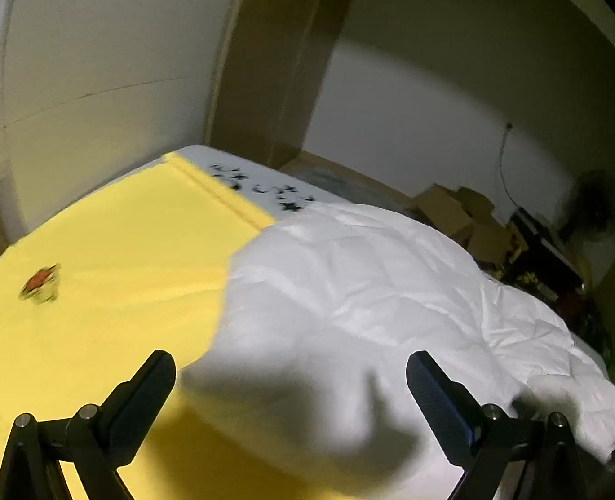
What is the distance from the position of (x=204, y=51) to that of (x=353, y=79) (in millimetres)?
1180

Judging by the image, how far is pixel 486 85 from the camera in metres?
1.116

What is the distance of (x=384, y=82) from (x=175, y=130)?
129.1 centimetres

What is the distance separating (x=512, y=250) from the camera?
51.23 inches

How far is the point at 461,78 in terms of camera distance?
1.154 m

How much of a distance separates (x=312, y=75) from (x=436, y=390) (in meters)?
1.453

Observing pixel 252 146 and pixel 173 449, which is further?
pixel 252 146

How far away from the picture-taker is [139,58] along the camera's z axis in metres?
0.295

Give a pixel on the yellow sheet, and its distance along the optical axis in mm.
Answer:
(117, 311), 208 mm

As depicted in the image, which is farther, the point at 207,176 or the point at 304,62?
the point at 304,62

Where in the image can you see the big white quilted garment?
(369, 311)

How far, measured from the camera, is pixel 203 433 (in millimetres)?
159

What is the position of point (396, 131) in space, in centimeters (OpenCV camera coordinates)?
(52.2, -69.2, 145.1)

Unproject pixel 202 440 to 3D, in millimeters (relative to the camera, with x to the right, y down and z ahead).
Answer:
(-75, 137, 155)

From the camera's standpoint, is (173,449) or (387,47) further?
(387,47)

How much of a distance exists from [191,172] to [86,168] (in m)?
0.178

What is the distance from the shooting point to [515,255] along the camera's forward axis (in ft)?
4.142

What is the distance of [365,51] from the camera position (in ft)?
4.073

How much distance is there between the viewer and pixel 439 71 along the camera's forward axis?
117.9 cm
